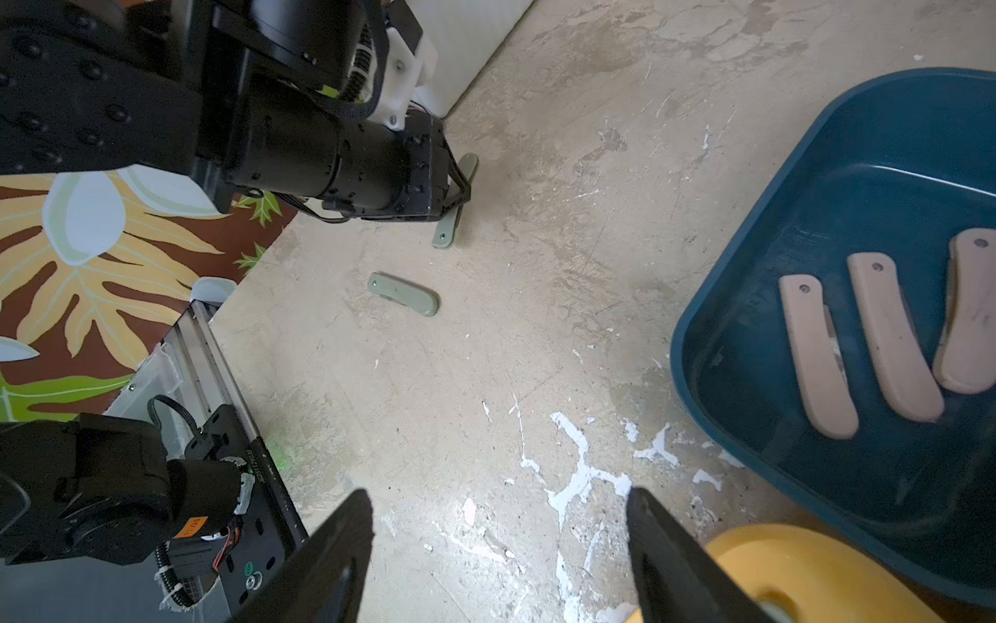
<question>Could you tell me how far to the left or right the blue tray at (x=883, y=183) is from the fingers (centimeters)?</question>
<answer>27.1 centimeters right</answer>
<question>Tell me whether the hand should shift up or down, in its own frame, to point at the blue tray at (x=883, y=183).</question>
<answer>Up</answer>
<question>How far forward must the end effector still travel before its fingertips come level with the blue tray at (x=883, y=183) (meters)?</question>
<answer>Approximately 0.197 meters</answer>
